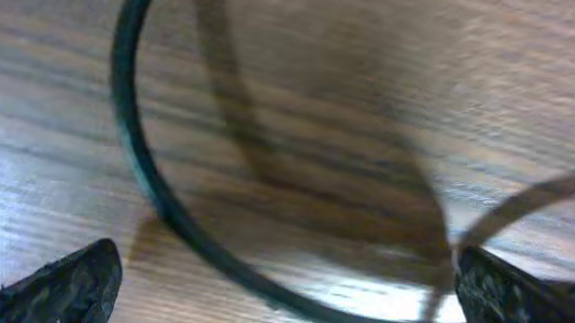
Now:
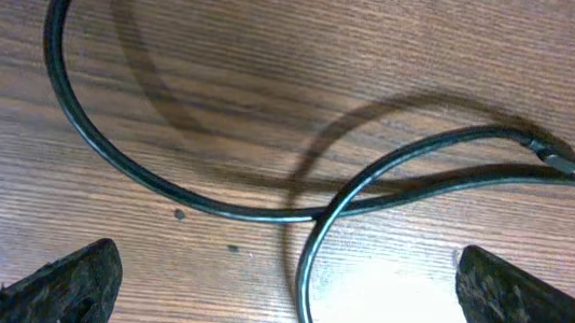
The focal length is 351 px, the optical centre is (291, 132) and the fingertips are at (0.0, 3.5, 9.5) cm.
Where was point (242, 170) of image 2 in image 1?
[367, 255]
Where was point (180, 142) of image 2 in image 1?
[281, 208]
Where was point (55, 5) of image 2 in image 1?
[128, 18]
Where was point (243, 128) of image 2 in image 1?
[372, 195]
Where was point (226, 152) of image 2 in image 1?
[346, 227]
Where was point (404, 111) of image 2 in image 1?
out of view
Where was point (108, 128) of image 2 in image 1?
[181, 181]
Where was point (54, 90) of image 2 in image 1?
[117, 125]
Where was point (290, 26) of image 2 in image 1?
[452, 50]
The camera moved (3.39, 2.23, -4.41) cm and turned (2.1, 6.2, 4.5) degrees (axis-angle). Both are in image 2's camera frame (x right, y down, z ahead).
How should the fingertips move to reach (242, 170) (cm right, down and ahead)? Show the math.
Same point in image 1: (367, 255)
Lens distortion: small
Corrected for the turn = (367, 255) rotated by (-2.1, -6.2, -4.5) degrees = (339, 262)
Disparity in x = 339 − 242 = 97 px
Pixels from centre = 339 − 291 = 48 px
Depth = (focal length × move right − pixels from centre × move ahead) ÷ disparity = (351 × 3.39 − 48 × (-4.41)) ÷ 97 = (1189.89 − (-211.68)) ÷ 97 = 1401.57 ÷ 97 = 14.4 cm
Right of the camera = (x − centre x) × depth ÷ focal length = (242 − 291) × 14.4 ÷ 351 = -2.0 cm
Down from the camera = (y − centre y) × depth ÷ focal length = (170 − 132) × 14.4 ÷ 351 = 1.6 cm
From the fingertips = (right, down, depth) − fingertips = (-2.0, 1.6, 14.4) − (0.0, 3.5, 9.5) = (-2.0, -1.9, 4.9) cm
Between the fingers? no
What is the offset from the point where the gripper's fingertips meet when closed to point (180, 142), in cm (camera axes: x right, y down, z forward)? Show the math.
Same point in image 1: (281, 208)
Lens distortion: small
Corrected for the turn = (281, 208) rotated by (-2.1, -6.2, -4.5) degrees = (249, 224)
Disparity in y = 224 − 142 = 82 px
Pixels from centre = 224 − 132 = 92 px
Depth = (focal length × move down − pixels from centre × move ahead) ÷ disparity = (351 × 2.23 − 92 × (-4.41)) ÷ 82 = (782.73 − (-405.72)) ÷ 82 = 1188.45 ÷ 82 = 14.5 cm
Right of the camera = (x − centre x) × depth ÷ focal length = (180 − 291) × 14.5 ÷ 351 = -4.6 cm
Down from the camera = (y − centre y) × depth ÷ focal length = (142 − 132) × 14.5 ÷ 351 = 0.4 cm
From the fingertips = (right, down, depth) − fingertips = (-4.6, 0.4, 14.5) − (0.0, 3.5, 9.5) = (-4.6, -3.1, 5.0) cm
Between the fingers? no
